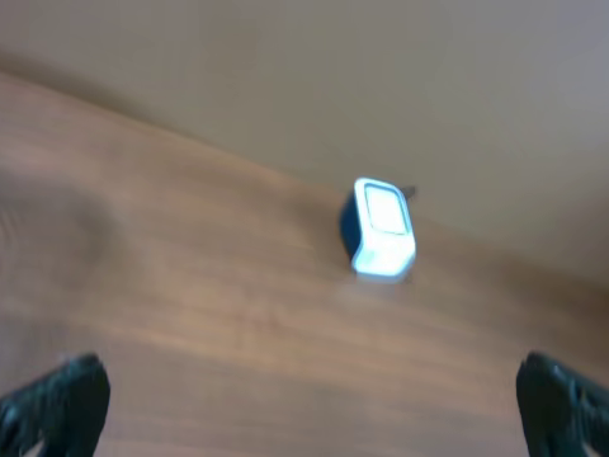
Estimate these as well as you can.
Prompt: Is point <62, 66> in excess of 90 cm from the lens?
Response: no

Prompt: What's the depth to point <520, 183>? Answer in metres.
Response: I'd say 0.74 m.

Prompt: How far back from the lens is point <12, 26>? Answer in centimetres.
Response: Roughly 56 cm.

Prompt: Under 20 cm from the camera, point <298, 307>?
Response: no

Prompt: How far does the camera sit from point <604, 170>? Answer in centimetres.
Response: 72 cm.

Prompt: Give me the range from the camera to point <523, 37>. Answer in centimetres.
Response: I'd say 57 cm.

